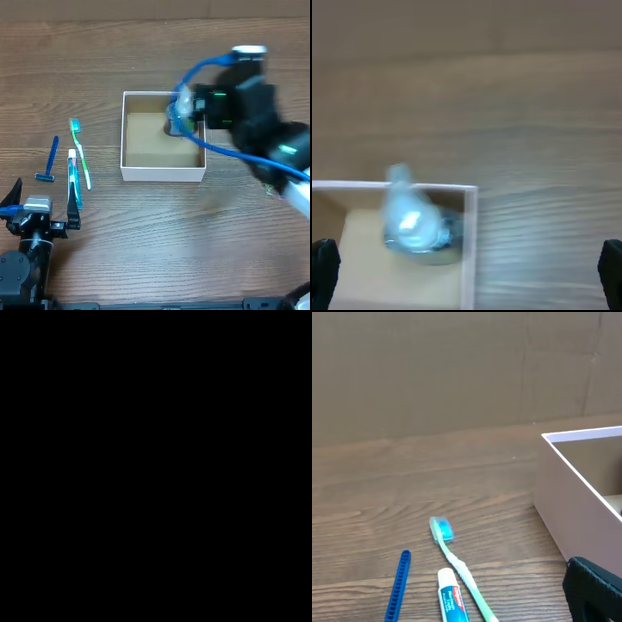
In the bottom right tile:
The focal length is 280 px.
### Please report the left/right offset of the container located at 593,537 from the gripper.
Right: 0.138 meters

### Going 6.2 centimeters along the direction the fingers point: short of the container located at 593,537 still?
Yes

